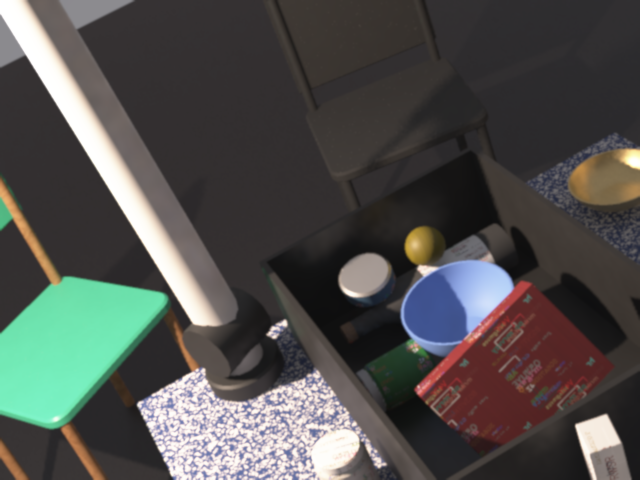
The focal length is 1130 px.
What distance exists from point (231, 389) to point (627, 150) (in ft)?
2.551

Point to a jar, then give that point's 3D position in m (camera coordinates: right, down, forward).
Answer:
(397,374), at (0.112, 0.194, 1.627)

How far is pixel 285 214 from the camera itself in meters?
3.738

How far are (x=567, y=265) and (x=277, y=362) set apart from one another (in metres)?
0.479

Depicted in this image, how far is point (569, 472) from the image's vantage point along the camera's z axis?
1.367 m

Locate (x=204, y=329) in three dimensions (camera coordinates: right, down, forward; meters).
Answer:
(-0.178, 0.138, 1.739)

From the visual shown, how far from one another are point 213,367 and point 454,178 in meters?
0.496

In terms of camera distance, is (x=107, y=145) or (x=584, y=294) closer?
(x=107, y=145)

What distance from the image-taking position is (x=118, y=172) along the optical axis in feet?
5.281

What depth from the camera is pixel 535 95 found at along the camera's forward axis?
381.1 cm

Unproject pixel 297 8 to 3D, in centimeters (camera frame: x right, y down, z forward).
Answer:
(-6.1, -63.2, 308.4)

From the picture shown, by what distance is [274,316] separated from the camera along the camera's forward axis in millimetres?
3315

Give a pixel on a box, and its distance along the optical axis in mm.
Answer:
[513, 371], 1450 mm

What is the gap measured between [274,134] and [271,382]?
2488mm

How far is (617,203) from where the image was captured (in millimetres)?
1809

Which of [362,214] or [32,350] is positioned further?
[32,350]

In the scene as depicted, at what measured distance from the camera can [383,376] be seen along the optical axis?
162.6 centimetres

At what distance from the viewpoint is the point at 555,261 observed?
173.8 cm

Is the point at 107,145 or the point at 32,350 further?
the point at 32,350
